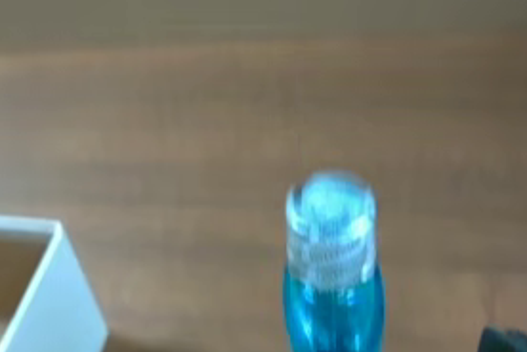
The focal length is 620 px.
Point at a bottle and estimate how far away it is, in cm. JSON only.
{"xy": [333, 274], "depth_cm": 21.3}
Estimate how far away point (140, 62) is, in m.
0.641
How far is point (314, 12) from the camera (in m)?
0.595
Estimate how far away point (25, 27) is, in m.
0.667
